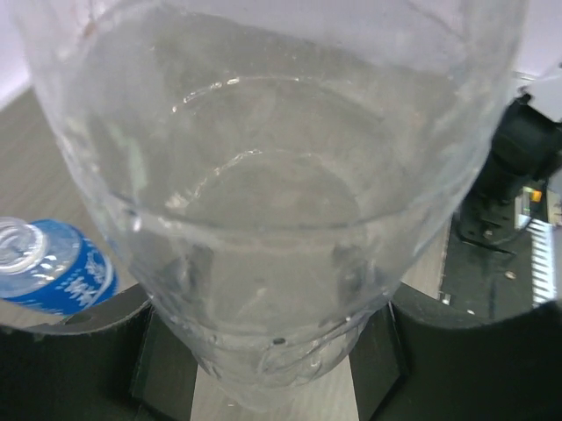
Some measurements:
> Which is nearer in depth, the point at column 33, row 180 or the point at column 544, row 139?
the point at column 544, row 139
> Compute the depth of the point at column 20, row 124 in camera coordinates. Roughly is fine.
~21 in
> How far does the camera sit from the point at column 546, row 125? Roughly is fine.
~14 in
> How far back from the lens is the point at column 493, row 313? Roughly is fine.
~15 in
